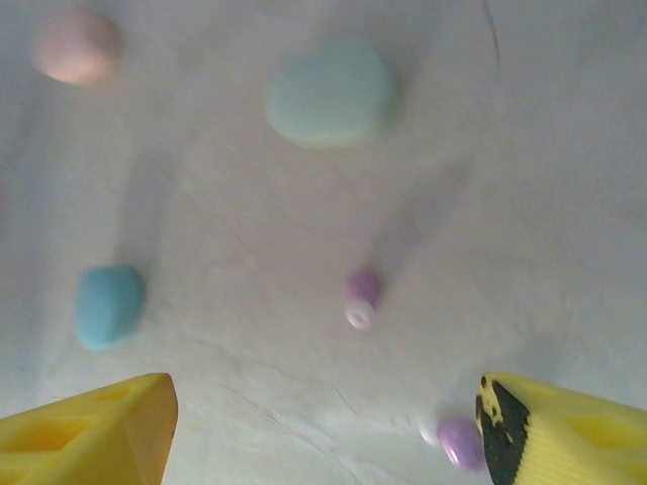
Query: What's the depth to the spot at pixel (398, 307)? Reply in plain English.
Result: 187 mm or so.
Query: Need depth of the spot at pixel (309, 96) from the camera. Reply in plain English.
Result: Its depth is about 173 mm.
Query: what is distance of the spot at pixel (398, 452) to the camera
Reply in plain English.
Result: The spot at pixel (398, 452) sits about 192 mm away.
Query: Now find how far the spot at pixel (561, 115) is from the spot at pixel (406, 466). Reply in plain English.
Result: About 169 mm apart.
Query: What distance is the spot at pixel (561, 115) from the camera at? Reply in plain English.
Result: About 150 mm from the camera.
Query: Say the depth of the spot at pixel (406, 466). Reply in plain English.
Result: Estimated at 190 mm.
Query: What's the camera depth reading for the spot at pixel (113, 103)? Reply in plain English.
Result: I'd say 276 mm.
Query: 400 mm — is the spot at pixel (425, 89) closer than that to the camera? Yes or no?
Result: yes
